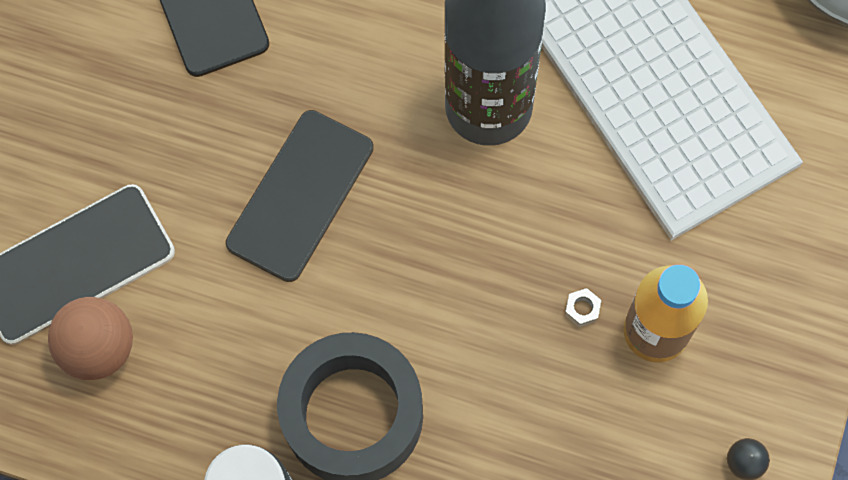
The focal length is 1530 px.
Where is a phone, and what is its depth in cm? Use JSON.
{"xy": [299, 195], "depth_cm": 129.0}
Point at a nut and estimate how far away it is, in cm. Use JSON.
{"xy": [590, 300], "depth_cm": 125.7}
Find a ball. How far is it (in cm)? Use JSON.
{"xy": [748, 459], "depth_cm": 119.0}
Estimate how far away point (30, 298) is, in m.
1.266
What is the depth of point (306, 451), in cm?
118.2
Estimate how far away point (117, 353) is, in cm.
121.0
